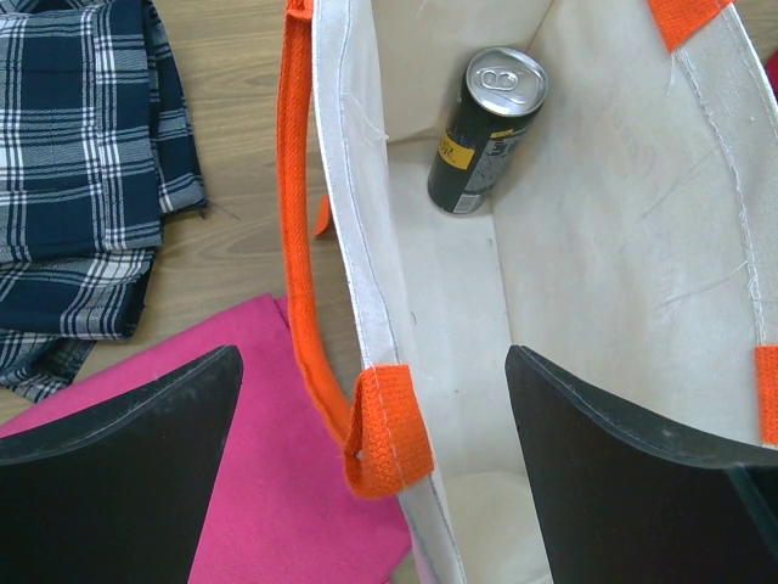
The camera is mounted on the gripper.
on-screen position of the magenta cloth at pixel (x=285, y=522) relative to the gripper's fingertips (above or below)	below
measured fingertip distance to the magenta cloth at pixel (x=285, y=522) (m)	0.245
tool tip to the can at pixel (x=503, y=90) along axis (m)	0.219
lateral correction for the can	right
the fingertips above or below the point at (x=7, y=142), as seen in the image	below
